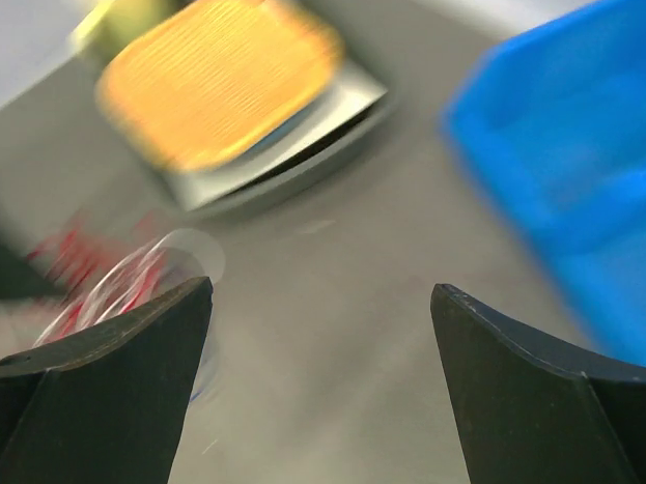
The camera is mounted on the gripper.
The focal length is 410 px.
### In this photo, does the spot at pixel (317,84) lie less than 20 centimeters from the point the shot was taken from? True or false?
false

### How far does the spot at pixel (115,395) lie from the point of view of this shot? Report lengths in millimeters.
84 millimeters

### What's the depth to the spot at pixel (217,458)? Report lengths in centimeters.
32.6 centimeters

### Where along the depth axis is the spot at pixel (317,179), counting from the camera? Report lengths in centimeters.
40.2 centimeters

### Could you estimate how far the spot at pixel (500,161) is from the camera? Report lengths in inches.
13.3 inches

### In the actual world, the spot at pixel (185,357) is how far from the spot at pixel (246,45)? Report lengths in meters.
0.377 meters

